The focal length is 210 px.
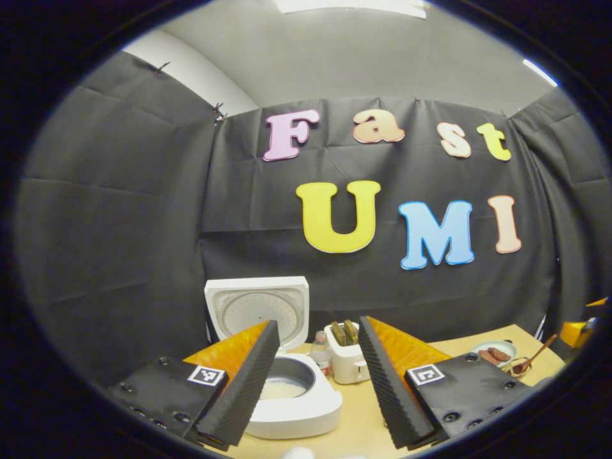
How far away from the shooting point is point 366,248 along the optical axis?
78.7 centimetres

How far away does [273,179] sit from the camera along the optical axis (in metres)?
0.928

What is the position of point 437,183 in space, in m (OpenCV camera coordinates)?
(0.559, -0.229, 0.718)

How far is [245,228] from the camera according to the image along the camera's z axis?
0.934 meters

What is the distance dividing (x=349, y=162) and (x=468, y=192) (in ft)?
1.875

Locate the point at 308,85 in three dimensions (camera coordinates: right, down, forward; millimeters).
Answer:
(0, -1914, 1806)

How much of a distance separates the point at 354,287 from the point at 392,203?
1.400ft

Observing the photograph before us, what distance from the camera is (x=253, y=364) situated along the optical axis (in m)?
0.086

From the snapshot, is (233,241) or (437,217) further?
(233,241)

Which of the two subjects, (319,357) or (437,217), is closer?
(319,357)

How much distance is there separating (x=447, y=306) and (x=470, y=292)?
0.131 metres

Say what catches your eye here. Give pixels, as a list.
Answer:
- white rice cooker (298, 414)
- spoon handle (537, 353)
- pot (284, 387)

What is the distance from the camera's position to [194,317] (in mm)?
814

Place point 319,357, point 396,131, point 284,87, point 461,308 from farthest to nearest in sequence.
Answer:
point 284,87, point 396,131, point 461,308, point 319,357

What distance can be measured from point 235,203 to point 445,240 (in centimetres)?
97.5

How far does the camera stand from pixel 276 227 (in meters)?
0.897

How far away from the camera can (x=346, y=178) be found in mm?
842

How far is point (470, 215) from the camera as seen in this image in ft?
2.190
